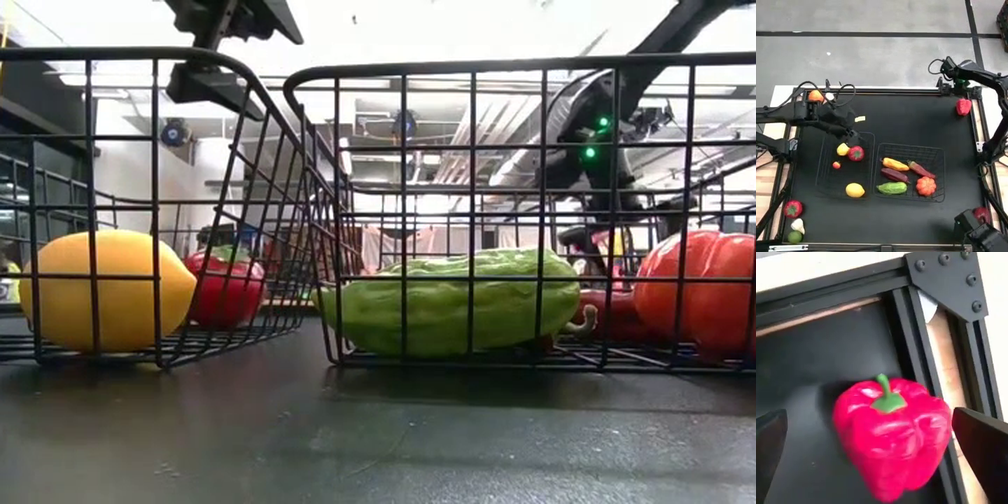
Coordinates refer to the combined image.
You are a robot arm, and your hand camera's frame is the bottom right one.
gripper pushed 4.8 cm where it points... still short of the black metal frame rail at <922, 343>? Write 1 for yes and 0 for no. 1
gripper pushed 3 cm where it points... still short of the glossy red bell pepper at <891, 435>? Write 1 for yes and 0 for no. 0
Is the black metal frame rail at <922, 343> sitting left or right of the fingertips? right
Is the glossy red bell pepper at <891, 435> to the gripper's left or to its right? right
